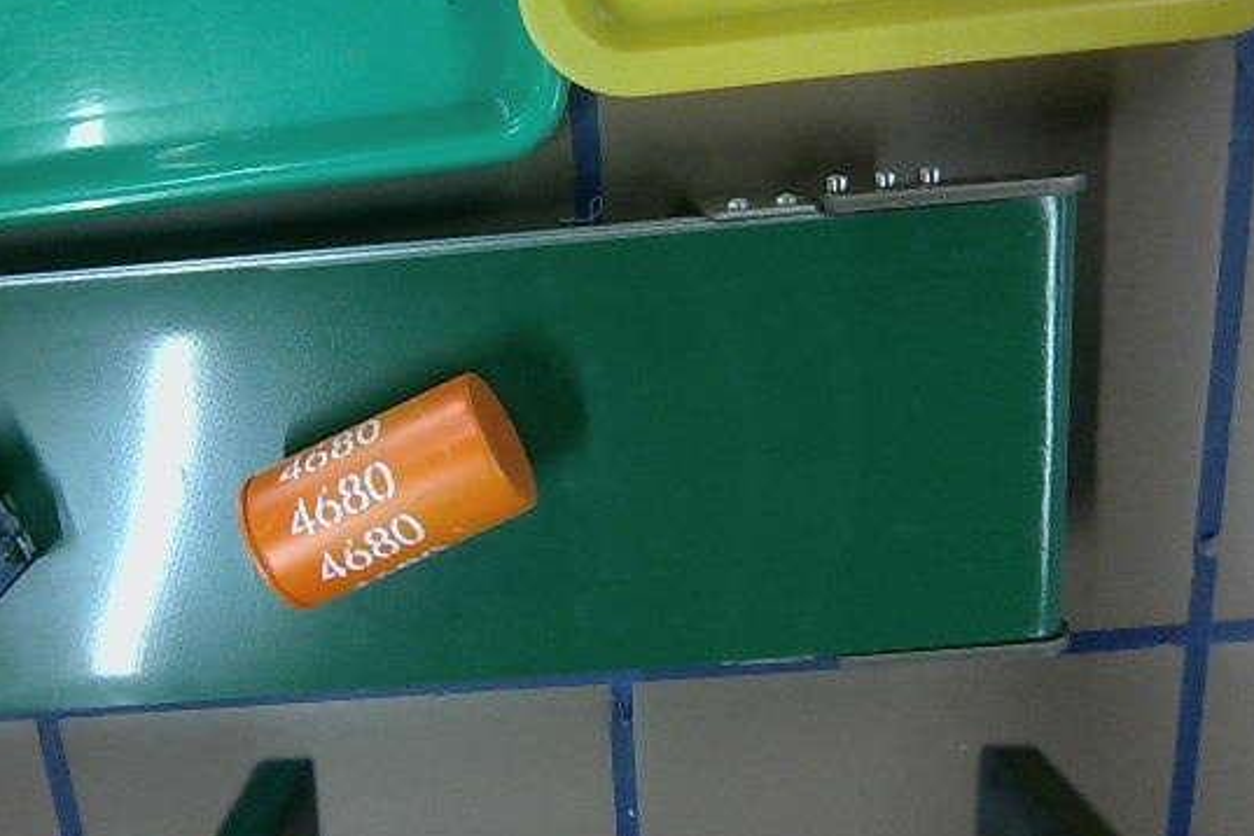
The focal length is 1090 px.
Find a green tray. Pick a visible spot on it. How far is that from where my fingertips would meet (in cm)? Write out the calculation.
Where the fingertips would meet: pixel (640, 776), depth ≈ 16.0 cm
Green tray: pixel (792, 421), depth ≈ 34.9 cm
Ahead = object depth − fingertip depth = 34.9 − 16.0 = 18.9 cm
Right of the fingertips ≈ 6.3 cm
Down from the fingertips ≈ -4.6 cm
Straight-line distance = √(ahead² + right² + down²) = √(18.9² + 6.3² + (-4.6)²) = 20.4 cm
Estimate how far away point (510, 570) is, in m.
0.37
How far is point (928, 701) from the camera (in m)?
0.46
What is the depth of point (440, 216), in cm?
40.0
